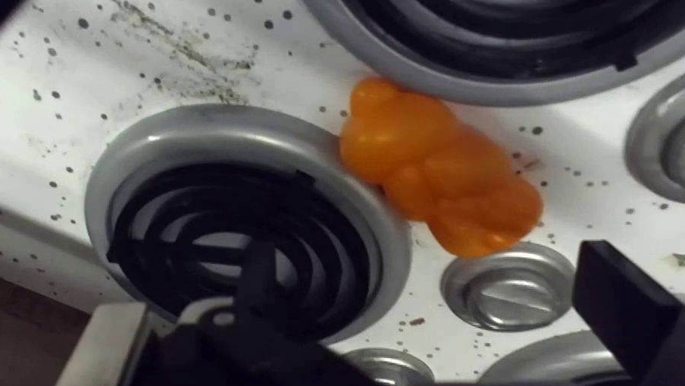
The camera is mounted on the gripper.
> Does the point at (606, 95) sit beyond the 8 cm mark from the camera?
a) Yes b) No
a)
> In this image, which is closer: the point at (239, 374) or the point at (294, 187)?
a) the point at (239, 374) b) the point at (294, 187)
a)
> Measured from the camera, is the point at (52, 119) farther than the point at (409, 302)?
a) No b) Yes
a)
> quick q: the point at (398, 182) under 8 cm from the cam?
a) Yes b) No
b)
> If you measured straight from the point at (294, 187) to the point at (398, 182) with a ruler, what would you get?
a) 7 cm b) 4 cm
b)
